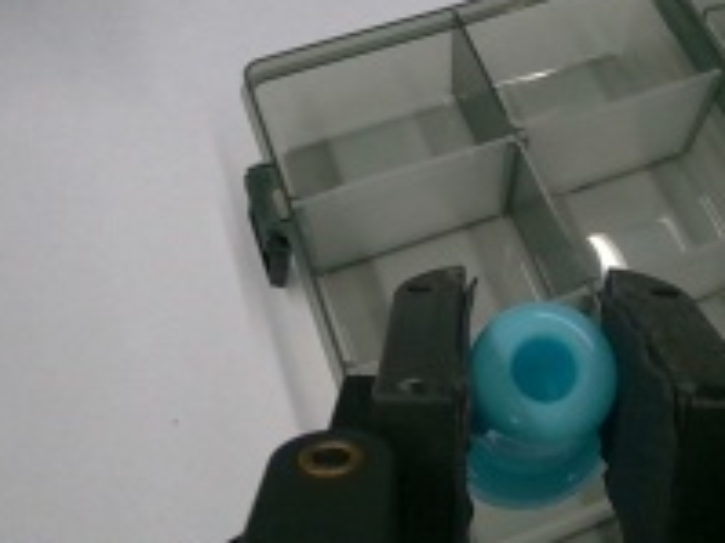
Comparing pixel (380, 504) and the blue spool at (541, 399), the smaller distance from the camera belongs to pixel (380, 504).
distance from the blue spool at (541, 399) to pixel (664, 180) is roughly eighteen centimetres
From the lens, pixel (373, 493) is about six centimetres away.
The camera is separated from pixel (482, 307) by twenty-four centimetres.
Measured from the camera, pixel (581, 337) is nine centimetres away.
